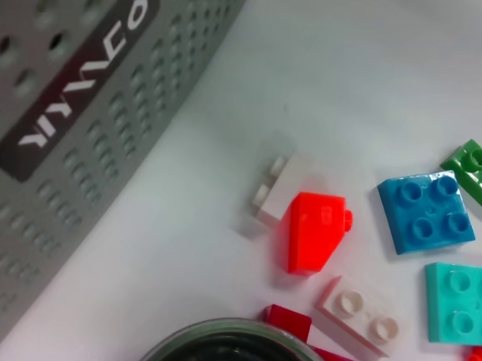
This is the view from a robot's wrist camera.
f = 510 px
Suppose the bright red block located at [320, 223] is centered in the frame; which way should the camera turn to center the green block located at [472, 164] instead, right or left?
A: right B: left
A
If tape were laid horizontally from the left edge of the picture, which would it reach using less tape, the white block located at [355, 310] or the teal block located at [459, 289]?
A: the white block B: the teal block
A
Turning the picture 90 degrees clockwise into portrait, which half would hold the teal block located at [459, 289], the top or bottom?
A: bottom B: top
A
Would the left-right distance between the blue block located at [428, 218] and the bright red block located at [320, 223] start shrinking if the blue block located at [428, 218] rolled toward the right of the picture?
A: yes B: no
B
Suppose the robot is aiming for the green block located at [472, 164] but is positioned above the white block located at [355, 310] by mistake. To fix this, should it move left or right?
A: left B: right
B
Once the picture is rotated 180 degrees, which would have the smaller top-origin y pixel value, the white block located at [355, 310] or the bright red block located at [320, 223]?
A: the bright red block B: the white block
B
